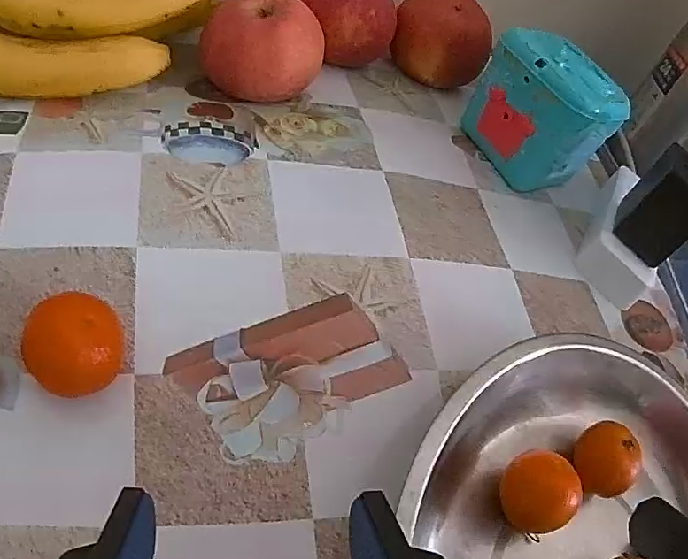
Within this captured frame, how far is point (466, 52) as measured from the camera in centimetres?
36.1

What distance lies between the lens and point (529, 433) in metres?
0.240

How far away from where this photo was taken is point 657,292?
13.71 inches

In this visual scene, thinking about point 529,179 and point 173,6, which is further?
point 529,179

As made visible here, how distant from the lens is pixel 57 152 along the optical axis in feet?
0.814

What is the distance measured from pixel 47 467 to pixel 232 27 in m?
0.243

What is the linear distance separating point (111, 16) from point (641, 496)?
38.5 centimetres

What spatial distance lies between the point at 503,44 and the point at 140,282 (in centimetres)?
25.4

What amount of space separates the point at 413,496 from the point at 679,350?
0.259 m

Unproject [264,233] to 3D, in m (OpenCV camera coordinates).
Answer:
(-0.038, -0.022, 0.258)

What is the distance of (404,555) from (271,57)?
0.264 metres

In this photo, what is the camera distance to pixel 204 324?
22.3cm

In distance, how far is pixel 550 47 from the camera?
30.4 cm

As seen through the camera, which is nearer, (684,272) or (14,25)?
(14,25)

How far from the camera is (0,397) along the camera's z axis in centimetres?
17.7

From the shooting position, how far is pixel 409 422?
0.227 metres

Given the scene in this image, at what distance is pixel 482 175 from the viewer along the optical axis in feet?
1.126

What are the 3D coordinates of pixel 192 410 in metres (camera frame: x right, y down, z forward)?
(-0.058, 0.051, 0.200)

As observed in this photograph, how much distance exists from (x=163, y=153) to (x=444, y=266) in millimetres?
158

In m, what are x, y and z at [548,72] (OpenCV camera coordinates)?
(0.123, -0.124, 0.289)

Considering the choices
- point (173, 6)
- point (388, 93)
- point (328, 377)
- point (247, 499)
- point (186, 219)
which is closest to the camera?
point (247, 499)

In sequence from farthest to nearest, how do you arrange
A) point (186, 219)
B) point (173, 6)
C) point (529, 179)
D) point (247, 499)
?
point (529, 179)
point (173, 6)
point (186, 219)
point (247, 499)

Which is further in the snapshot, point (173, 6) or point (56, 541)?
point (173, 6)
